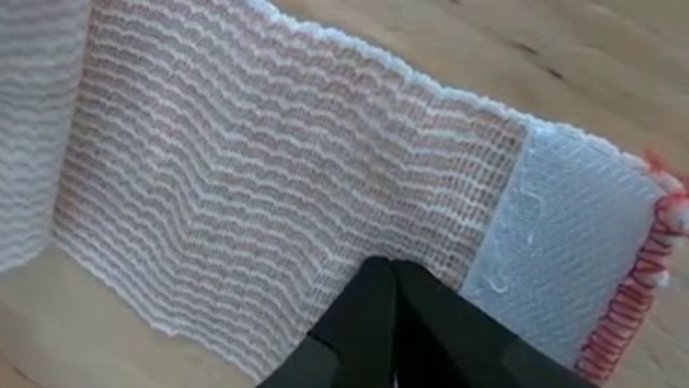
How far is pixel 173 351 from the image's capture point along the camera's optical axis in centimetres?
13.3

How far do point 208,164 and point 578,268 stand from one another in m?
0.066

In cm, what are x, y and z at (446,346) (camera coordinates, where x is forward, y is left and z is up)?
(7.3, -1.2, -1.8)

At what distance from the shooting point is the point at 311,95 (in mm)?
100

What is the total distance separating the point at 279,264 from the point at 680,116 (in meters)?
0.070

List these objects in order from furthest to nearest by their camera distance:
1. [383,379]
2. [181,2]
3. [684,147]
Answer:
[181,2], [684,147], [383,379]

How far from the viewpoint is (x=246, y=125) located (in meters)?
0.106

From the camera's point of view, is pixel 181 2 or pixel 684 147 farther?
pixel 181 2

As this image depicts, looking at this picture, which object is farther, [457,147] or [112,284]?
[112,284]

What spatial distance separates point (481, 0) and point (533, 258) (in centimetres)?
4.0

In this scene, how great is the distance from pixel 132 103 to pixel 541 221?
0.078m

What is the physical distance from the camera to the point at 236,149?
10.8cm

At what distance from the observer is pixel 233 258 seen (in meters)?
0.116

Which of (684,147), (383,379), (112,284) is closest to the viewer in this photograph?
(383,379)

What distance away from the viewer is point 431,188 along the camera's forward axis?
96 millimetres

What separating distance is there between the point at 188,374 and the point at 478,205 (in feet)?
0.256

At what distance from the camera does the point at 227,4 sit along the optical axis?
10.3 centimetres

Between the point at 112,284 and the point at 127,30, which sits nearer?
the point at 127,30

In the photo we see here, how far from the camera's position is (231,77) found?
105 millimetres

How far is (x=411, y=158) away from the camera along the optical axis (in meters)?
0.096

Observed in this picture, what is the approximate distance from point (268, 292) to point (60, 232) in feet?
0.178

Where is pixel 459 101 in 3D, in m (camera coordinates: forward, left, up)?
(0.092, -0.018, 0.014)

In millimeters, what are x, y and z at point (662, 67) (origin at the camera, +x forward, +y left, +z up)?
(84, -44, 18)
